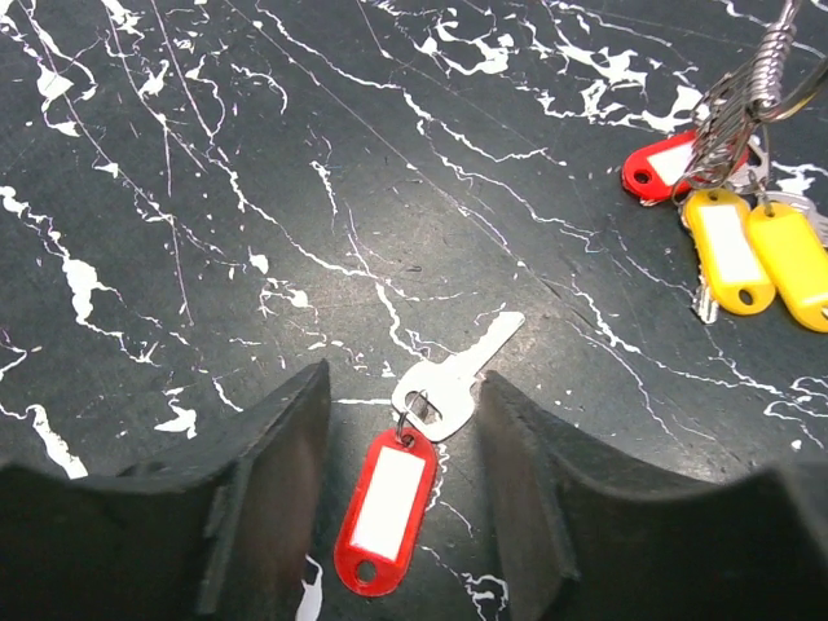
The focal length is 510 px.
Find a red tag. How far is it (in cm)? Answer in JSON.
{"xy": [386, 510], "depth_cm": 15.1}
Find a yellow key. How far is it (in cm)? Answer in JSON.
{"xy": [714, 214], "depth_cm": 18.0}
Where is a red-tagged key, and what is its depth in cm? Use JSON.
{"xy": [651, 171], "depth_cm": 18.8}
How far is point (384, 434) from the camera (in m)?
0.161
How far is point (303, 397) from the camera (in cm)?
11.4
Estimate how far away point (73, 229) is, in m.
0.199
